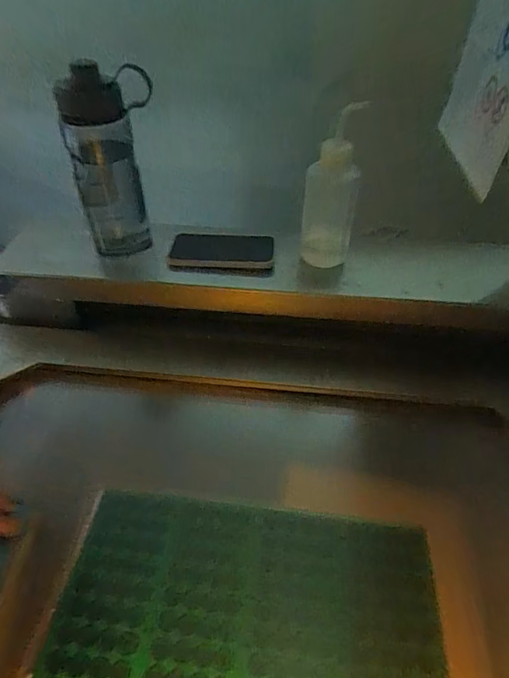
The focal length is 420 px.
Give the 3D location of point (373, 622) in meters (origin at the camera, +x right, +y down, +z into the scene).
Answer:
(0.117, 0.278, 0.414)

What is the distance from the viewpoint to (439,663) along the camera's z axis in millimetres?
391

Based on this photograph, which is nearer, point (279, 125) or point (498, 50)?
point (498, 50)

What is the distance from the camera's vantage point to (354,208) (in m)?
0.63

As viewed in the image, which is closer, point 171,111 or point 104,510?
point 104,510

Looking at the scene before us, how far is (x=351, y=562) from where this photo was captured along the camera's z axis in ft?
1.48

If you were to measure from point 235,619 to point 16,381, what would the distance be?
0.43 meters

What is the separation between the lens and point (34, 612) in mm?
407

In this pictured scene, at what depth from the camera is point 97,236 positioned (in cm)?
63.3

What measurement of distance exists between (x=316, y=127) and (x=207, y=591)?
538 millimetres

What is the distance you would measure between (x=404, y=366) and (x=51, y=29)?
66.2 cm

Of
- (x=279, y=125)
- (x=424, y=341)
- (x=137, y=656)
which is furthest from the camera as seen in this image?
(x=424, y=341)

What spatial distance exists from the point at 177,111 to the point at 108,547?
0.65 meters

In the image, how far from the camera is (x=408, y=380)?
68.3 cm

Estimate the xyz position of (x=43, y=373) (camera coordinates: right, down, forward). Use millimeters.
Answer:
(-306, 50, 613)

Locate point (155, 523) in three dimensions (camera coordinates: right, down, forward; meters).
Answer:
(-0.111, 0.207, 0.473)

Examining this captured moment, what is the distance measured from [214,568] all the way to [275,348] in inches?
13.53

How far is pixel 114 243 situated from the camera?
0.66m

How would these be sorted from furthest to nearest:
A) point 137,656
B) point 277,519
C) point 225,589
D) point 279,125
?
point 279,125, point 277,519, point 225,589, point 137,656

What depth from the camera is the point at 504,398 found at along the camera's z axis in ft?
2.21

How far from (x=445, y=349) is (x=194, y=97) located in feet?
1.76

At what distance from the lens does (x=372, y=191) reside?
0.60 metres
